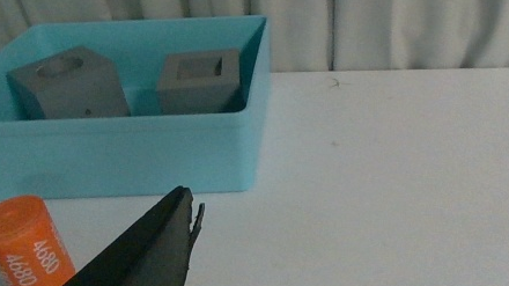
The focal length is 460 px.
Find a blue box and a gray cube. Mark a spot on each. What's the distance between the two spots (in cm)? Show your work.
Blue box: pixel (95, 167), depth: about 44.5 cm
Gray cube: pixel (74, 83), depth: about 51.7 cm
Gap in the image plane: about 10.1 cm
Depth gap = 51.7 - 44.5 = 7.2 cm
Total distance = sqrt(gap in the image plane^2 + depth gap^2) = sqrt(10.1^2 + 7.2^2) = 12.4 cm
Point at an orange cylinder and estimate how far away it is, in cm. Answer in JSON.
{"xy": [17, 234], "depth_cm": 33.1}
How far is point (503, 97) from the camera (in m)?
0.62
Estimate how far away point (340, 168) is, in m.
0.51
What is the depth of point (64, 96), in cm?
51.2
